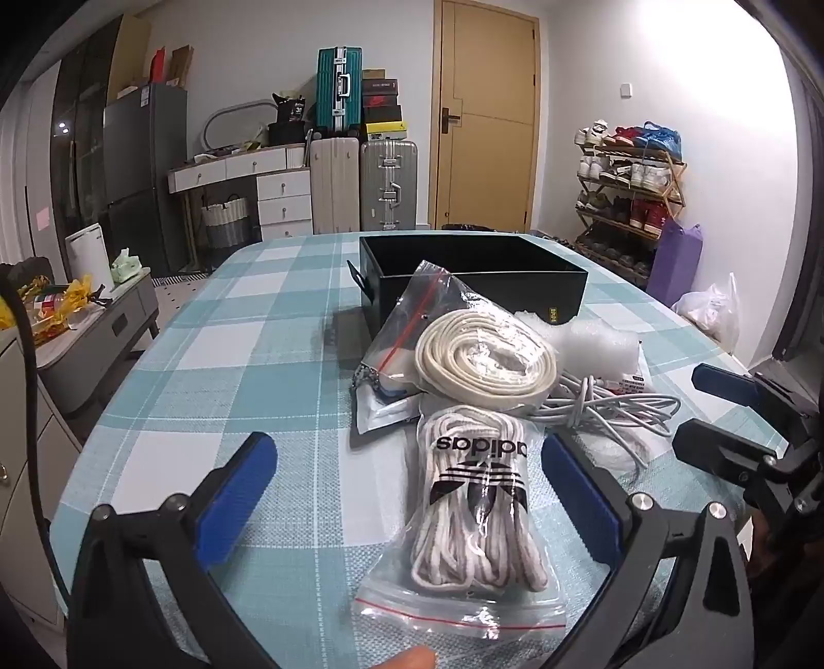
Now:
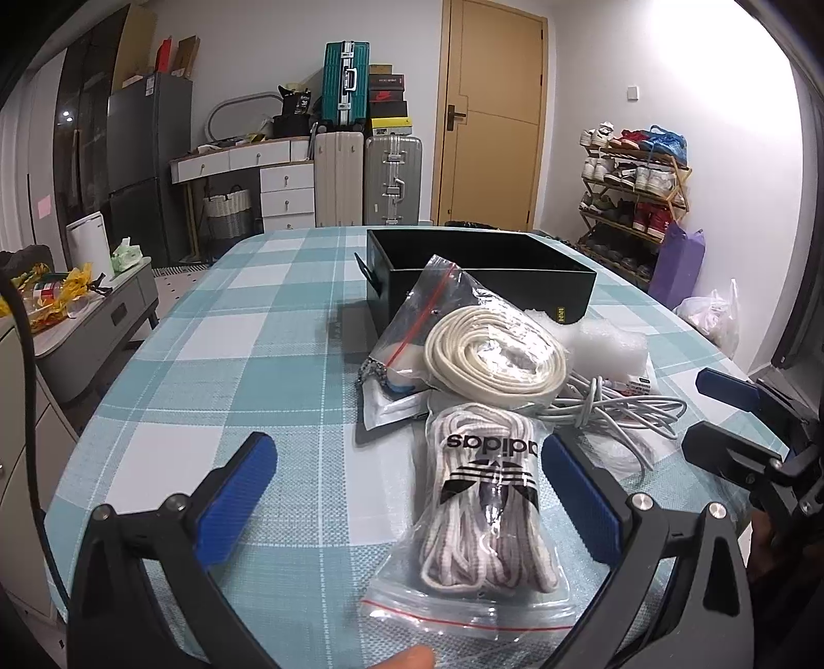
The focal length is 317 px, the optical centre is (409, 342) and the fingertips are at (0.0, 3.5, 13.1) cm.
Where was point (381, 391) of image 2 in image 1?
[374, 395]
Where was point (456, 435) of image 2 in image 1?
[445, 437]
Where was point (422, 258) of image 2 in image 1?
[412, 263]
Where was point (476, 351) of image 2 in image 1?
[465, 354]
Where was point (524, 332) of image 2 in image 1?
[513, 334]
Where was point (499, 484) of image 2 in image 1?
[487, 485]
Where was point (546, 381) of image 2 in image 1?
[536, 382]
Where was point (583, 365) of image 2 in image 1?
[574, 365]
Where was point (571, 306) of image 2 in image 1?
[563, 306]
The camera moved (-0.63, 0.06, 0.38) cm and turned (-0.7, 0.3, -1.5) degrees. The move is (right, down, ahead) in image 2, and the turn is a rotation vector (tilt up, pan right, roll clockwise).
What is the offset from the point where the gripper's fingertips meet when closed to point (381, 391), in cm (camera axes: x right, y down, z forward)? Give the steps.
Match in image 1: (374, 395)
Lens distortion: small
With the camera's turn undone = (374, 395) rotated by (0.7, -0.3, 1.5) degrees = (371, 390)
Disparity in x = 371 − 381 = -10 px
Pixels from centre = 371 − 409 = -38 px
Depth = (focal length × move right − pixels from centre × move ahead) ÷ disparity = (317 × (-0.63) − (-38) × 0.38) ÷ (-10) = (-199.71 − (-14.44)) ÷ (-10) = -185.27 ÷ (-10) = 18.5 cm
Right of the camera = (x − centre x) × depth ÷ focal length = (381 − 409) × 18.5 ÷ 317 = -1.6 cm
Down from the camera = (y − centre y) × depth ÷ focal length = (391 − 342) × 18.5 ÷ 317 = 2.9 cm
Offset = (right, down, depth) − fingertips = (-1.6, 2.9, 18.5) − (0.0, 3.5, 13.1) = (-1.6, -0.6, 5.4) cm
Between the fingers? no
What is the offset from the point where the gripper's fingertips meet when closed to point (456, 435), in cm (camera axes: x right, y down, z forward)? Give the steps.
Match in image 1: (445, 437)
Lens distortion: small
With the camera's turn undone = (445, 437) rotated by (0.7, -0.3, 1.5) degrees = (441, 434)
Disparity in x = 441 − 456 = -15 px
Pixels from centre = 441 − 409 = 32 px
Depth = (focal length × move right − pixels from centre × move ahead) ÷ disparity = (317 × (-0.63) − 32 × 0.38) ÷ (-15) = (-199.71 − 12.16) ÷ (-15) = -211.87 ÷ (-15) = 14.1 cm
Right of the camera ≈ 2.1 cm
Down from the camera ≈ 4.3 cm
Offset = (right, down, depth) − fingertips = (2.1, 4.3, 14.1) − (0.0, 3.5, 13.1) = (2.1, 0.8, 1.0) cm
Between the fingers? maybe
